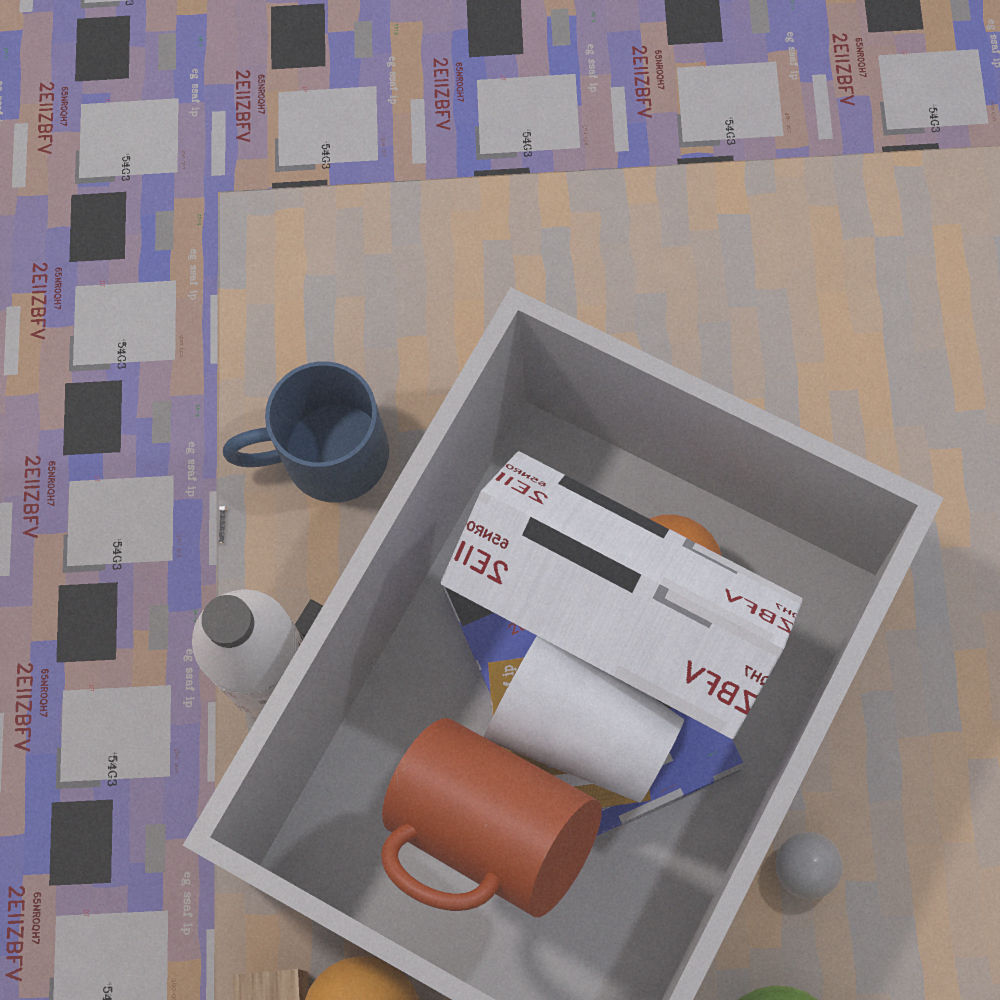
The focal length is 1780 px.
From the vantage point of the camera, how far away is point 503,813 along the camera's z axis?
1.02 meters

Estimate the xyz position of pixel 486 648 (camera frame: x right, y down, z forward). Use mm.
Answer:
(-9, 102, 1229)

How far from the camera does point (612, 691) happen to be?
1062 mm

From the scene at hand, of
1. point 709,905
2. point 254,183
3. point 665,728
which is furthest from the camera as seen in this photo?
point 254,183

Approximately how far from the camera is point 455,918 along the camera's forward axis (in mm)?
1186

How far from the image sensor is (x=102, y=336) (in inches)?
91.54

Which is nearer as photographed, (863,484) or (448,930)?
(863,484)

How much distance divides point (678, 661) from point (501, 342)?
238 mm

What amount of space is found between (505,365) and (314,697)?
250 mm

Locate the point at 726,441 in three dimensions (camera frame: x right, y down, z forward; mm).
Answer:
(146, -38, 1154)

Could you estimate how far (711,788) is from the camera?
1204mm

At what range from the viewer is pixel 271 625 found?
1110mm

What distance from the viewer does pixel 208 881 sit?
6.925ft

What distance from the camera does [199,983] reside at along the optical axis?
6.813ft

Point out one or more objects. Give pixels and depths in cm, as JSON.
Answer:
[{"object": "cup", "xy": [584, 722], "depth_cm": 105.2}, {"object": "box", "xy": [622, 592], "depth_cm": 103.8}]

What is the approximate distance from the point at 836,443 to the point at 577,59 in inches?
50.16

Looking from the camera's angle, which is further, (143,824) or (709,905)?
(143,824)

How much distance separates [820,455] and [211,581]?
126.1cm
